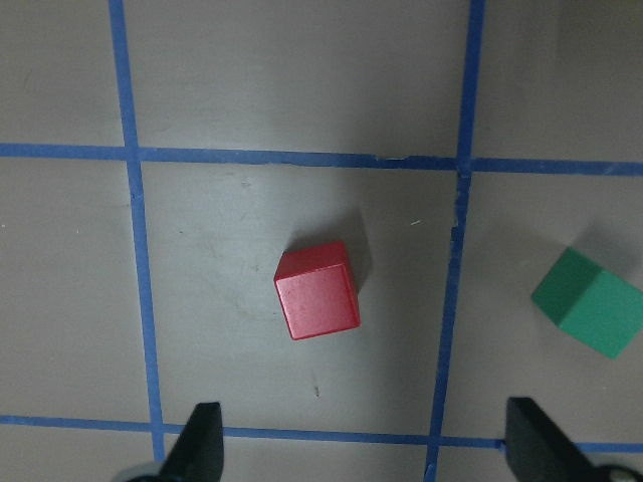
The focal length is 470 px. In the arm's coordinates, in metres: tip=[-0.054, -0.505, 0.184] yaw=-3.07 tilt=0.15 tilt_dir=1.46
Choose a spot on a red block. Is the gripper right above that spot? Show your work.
Red block: at (313, 276)
Going straight down, the gripper lands at: (350, 268)
Gap right in the picture ≈ -0.024 m
Gap up in the picture ≈ -0.003 m
Picture right, in the arm's axes = (cos(yaw), sin(yaw)) = (cos(-3.07), sin(-3.07)) = (-0.997, -0.072)
Picture up, in the arm's axes = (-sin(yaw), cos(yaw)) = (0.072, -0.997)
Move = gap right × picture right + gap up × picture up = -0.024 × (-0.997, -0.072) + (-0.003) × (0.072, -0.997) = (0.024, 0.005) m
Goal = tip + move = (-0.054, -0.505) + (0.024, 0.005) = (-0.030, -0.500) m
Distance to move = √(0.024² + 0.005²) = 0.025 m
Lined up (within 0.02 m)? 0.025 ≥ 0.02, so no
